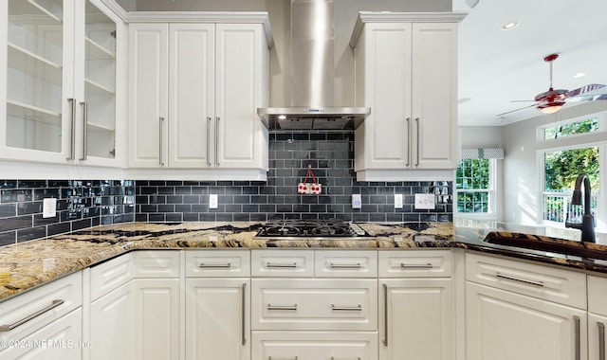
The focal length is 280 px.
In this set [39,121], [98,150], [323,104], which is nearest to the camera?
[39,121]

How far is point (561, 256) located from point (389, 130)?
1133 millimetres

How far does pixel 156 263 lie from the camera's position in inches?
62.4

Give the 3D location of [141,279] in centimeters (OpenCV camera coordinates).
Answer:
(-92, 56, 157)

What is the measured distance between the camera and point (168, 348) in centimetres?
158

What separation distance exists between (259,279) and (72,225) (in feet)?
4.31

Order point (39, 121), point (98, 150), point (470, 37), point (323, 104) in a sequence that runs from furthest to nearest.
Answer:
1. point (470, 37)
2. point (323, 104)
3. point (98, 150)
4. point (39, 121)

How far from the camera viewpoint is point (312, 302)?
63.2 inches

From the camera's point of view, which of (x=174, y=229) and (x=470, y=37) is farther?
(x=470, y=37)

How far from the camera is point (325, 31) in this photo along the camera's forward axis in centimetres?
208

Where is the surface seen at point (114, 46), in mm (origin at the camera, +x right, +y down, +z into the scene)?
(-1282, -903, 1873)

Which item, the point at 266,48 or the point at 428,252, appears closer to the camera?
the point at 428,252

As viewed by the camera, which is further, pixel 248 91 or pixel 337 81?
pixel 337 81

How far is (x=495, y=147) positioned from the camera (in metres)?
6.99

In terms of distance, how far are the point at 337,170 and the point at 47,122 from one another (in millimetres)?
1821

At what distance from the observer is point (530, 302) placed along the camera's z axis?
133 cm

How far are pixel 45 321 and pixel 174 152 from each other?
1.16 metres

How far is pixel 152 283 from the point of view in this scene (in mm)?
1579

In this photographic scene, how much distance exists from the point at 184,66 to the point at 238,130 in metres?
0.58

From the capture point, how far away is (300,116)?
1881mm

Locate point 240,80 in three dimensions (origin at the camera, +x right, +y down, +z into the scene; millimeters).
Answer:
(-444, -704, 1945)

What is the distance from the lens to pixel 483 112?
6.07m

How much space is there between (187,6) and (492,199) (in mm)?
7658
